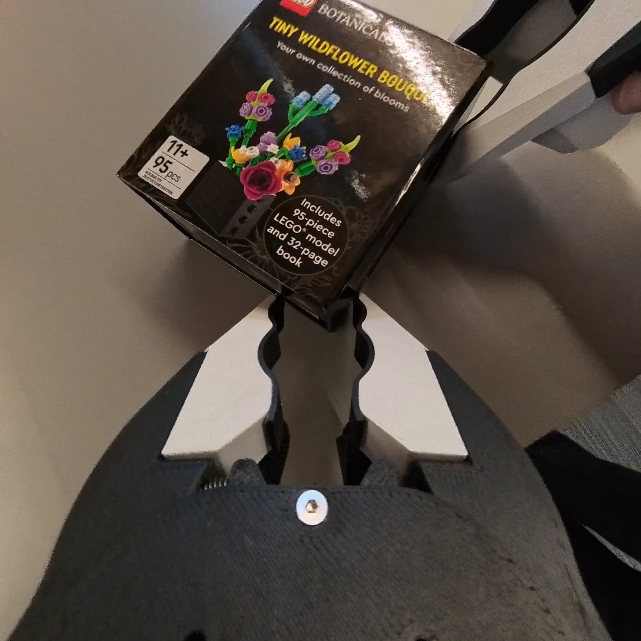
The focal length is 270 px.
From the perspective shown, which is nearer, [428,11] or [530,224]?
[530,224]

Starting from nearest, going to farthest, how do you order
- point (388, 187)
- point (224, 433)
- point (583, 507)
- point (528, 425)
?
point (224, 433), point (388, 187), point (528, 425), point (583, 507)

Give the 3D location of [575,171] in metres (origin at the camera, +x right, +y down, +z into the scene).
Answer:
(0.159, -0.093, 0.168)

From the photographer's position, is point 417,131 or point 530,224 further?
point 530,224

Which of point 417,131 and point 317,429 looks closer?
point 417,131

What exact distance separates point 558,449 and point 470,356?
71.1cm

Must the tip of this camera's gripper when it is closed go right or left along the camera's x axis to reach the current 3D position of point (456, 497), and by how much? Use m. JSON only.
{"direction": "right", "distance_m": 0.028}

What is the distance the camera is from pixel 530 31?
0.414ft

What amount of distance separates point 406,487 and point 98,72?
0.323 metres

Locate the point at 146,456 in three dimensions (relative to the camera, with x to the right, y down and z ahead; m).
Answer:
(-0.041, 0.032, 0.063)

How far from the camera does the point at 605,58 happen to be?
0.086 metres

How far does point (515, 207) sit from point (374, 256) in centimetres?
11.1

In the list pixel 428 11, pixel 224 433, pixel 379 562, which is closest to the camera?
pixel 379 562

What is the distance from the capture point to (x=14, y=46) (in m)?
0.209

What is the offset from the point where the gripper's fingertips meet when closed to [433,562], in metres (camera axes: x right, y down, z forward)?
(0.019, 0.053, -0.109)

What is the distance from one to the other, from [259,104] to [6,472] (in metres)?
0.247

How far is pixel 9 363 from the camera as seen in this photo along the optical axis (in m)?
0.169

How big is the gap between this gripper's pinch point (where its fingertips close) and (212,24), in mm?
229

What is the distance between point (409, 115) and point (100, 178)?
0.669 ft

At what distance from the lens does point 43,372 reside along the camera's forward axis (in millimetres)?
167

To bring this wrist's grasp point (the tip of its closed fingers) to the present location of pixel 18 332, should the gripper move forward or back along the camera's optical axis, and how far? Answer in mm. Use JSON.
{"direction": "forward", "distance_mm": 19}

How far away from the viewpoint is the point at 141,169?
0.385ft

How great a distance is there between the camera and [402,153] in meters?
0.111

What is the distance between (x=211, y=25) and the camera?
0.202 m

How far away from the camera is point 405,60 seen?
0.118 m

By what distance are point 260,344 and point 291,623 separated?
0.071m

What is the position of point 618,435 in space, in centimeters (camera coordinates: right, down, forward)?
(90.4, 34.9, 81.6)
